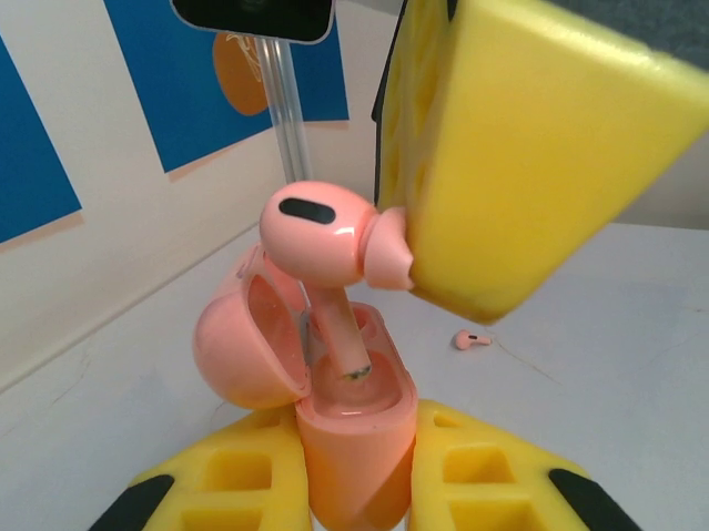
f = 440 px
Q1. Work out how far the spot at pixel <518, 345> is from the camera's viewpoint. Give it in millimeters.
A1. I'd estimate 398 mm.

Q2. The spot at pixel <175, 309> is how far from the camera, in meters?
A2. Roughly 0.53 m.

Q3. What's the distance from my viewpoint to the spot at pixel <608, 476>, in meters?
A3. Maybe 0.28 m.

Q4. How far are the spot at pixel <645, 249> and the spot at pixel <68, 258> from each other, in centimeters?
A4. 67 cm

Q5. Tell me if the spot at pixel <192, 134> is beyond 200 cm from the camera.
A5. no

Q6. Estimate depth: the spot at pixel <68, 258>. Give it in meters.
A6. The depth is 0.51 m.

